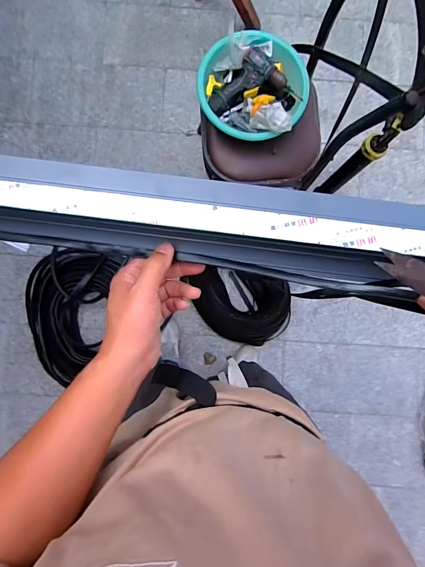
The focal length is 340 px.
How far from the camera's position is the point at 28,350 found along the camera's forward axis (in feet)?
4.661

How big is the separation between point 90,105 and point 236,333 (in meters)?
1.164

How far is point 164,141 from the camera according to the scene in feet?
4.907

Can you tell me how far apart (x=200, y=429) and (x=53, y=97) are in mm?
1642

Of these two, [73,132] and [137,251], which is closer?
[137,251]

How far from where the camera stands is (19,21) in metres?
1.524

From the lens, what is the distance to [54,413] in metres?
0.336

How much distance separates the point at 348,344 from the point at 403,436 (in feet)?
1.491

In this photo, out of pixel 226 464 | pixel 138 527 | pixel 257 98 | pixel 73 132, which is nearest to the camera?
pixel 138 527

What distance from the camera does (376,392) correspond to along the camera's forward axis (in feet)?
4.817

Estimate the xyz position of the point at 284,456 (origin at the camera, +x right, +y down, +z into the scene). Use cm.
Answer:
(6.8, 16.4, 32.5)

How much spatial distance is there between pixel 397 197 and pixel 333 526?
1556 millimetres

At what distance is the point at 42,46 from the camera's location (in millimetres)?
1512

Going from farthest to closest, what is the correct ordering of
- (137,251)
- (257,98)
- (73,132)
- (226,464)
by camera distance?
(73,132) → (257,98) → (137,251) → (226,464)

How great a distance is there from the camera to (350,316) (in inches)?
58.26

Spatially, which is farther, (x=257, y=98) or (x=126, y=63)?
(x=126, y=63)

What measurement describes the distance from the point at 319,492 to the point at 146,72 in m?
1.708

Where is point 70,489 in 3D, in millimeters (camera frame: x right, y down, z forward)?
(-133, 193, 323)

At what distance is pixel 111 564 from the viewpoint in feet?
0.680

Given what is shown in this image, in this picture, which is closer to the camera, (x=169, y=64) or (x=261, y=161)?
(x=261, y=161)

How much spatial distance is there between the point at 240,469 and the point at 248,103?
0.928 m

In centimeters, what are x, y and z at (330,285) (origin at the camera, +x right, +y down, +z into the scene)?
(13.2, 0.2, 38.3)

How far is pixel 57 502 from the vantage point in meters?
0.314
